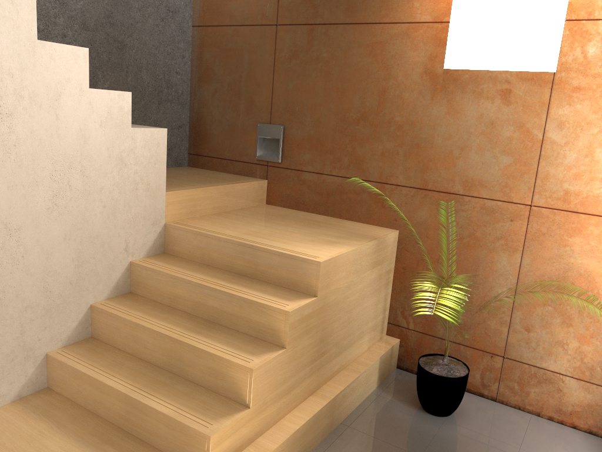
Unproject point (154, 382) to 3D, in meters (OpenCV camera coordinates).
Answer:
(-0.66, 0.70, 2.34)

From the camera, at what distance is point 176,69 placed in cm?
394

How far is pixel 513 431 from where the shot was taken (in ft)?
9.43

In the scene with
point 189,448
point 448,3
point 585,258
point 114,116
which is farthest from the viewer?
point 448,3

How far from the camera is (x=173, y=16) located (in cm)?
382

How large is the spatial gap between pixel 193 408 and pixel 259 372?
306 mm

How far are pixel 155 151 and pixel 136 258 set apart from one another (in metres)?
0.60

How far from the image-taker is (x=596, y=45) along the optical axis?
2.63m

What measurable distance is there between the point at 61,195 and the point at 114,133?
415 mm

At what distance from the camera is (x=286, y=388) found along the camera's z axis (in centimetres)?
244

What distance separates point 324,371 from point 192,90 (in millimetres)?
2457

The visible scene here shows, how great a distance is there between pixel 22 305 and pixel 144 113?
1830 mm

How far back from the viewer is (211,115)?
4.02 m

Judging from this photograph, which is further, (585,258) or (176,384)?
(585,258)

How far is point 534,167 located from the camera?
2861 mm

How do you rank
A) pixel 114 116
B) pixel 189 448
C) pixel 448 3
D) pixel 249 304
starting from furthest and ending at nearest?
pixel 448 3
pixel 114 116
pixel 249 304
pixel 189 448

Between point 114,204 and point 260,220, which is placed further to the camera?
point 260,220

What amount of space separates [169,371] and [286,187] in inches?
66.9

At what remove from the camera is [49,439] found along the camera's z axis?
218 cm

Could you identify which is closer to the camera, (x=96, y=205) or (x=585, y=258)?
(x=96, y=205)

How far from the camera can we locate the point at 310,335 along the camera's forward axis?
8.35 feet

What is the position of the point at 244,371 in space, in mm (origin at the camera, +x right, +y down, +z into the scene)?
(-235, 610, 2185)

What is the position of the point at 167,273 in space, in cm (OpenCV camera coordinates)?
(-70, 25, 272)
